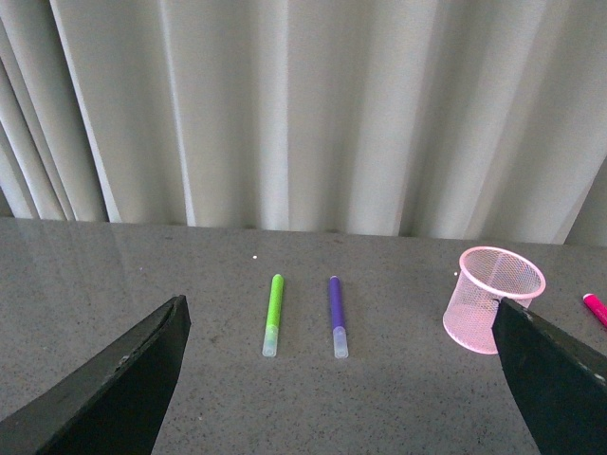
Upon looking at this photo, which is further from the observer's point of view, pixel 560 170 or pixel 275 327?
pixel 560 170

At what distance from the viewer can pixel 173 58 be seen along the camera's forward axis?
1.610 ft

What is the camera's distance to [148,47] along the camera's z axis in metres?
0.524

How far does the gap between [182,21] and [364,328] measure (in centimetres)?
44.7

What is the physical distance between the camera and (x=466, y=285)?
419 millimetres

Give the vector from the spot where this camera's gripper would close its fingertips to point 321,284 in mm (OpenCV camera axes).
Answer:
(18, 52, 436)

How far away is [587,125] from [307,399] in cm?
55.7

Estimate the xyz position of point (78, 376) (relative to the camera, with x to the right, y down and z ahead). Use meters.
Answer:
(-0.041, 0.026, 0.069)

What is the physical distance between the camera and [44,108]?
53.2cm

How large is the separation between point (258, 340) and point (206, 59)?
37.6cm

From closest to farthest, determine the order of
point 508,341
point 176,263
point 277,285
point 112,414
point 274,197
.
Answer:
point 112,414 → point 508,341 → point 277,285 → point 176,263 → point 274,197

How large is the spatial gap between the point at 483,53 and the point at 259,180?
0.374 metres

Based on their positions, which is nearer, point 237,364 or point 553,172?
point 237,364

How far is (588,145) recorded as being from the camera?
0.563 metres

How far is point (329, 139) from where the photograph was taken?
588 millimetres

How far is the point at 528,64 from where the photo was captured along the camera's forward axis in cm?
50.5

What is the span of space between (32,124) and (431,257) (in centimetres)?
63.9

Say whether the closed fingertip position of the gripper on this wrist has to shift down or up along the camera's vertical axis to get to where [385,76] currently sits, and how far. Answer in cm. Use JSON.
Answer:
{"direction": "up", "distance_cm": 23.9}

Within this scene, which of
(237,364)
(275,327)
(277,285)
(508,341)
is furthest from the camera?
(277,285)

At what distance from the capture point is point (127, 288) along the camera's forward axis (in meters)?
0.515

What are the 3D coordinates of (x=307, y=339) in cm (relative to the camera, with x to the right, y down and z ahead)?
(0.5, 12.6, 44.8)

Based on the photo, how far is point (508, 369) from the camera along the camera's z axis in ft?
0.307

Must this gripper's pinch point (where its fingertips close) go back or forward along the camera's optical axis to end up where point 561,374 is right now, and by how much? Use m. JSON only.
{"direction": "back", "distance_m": 0.025}

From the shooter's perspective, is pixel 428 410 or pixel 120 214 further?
pixel 120 214

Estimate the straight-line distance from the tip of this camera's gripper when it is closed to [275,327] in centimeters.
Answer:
36.2

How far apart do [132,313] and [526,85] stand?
0.620m

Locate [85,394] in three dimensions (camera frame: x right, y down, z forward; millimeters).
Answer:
(-37, 28, 64)
